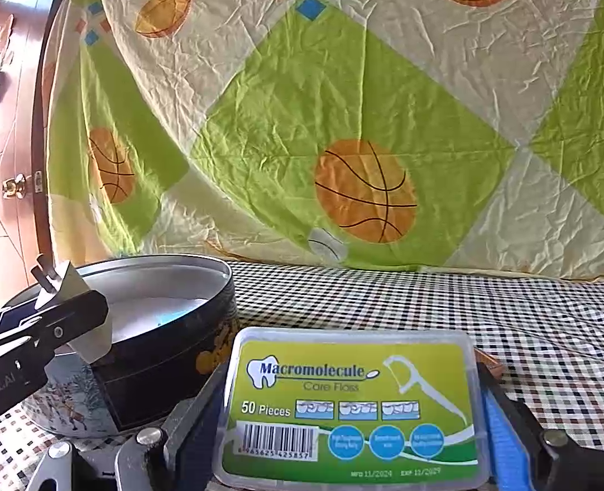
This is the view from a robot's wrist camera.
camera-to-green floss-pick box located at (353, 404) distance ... 3.4 inches
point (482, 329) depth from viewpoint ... 12.8 inches
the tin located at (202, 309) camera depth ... 9.6 inches
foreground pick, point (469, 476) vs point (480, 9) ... point (469, 476)
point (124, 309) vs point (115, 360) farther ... point (124, 309)
